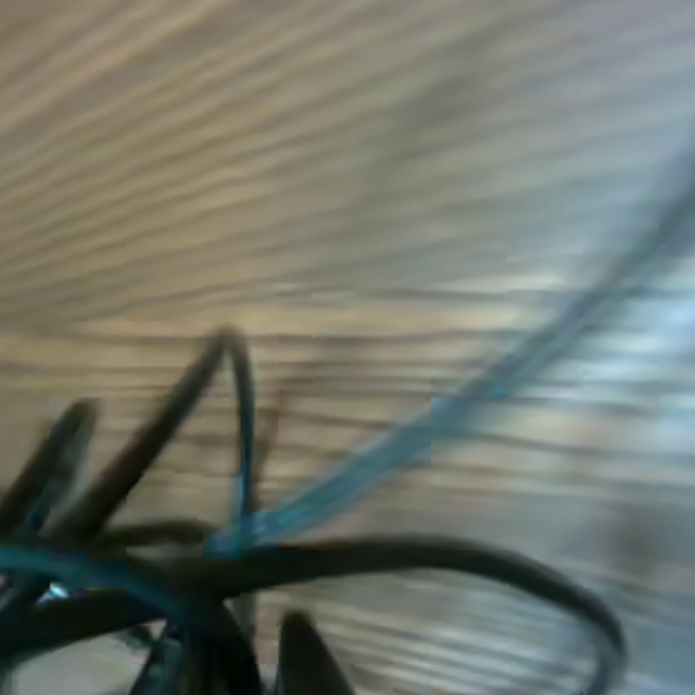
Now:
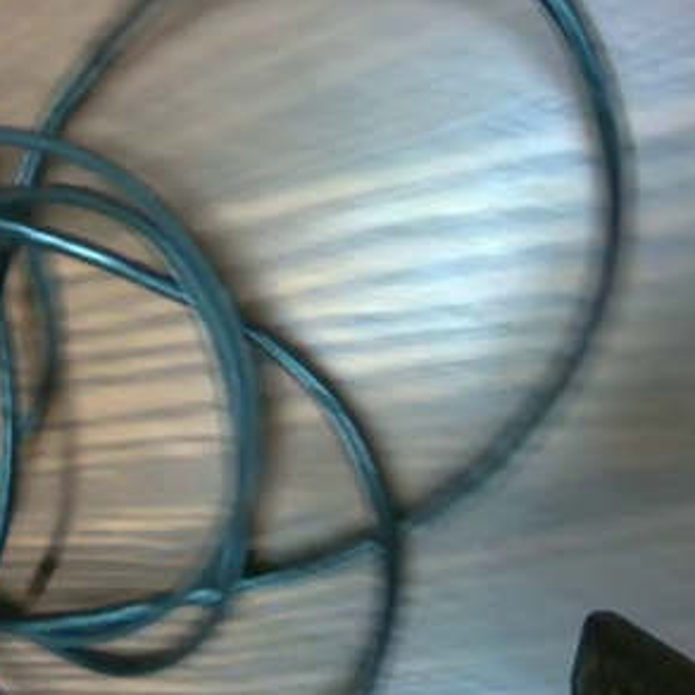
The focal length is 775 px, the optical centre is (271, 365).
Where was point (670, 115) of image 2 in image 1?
out of view
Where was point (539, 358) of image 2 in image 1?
out of view
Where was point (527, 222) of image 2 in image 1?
out of view
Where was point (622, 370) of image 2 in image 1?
out of view
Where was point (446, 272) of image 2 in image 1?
out of view
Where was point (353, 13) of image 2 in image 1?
out of view
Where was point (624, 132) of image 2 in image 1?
out of view
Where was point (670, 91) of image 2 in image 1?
out of view
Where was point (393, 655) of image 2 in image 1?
out of view
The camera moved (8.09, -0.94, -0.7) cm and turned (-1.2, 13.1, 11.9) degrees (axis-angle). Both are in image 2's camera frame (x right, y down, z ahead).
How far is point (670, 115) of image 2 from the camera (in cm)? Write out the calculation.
Same point in image 1: out of view, so can't triangulate
Estimated depth ≈ 14.5 cm
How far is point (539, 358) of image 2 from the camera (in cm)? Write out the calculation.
Same point in image 1: out of view, so can't triangulate
Estimated depth ≈ 15.8 cm
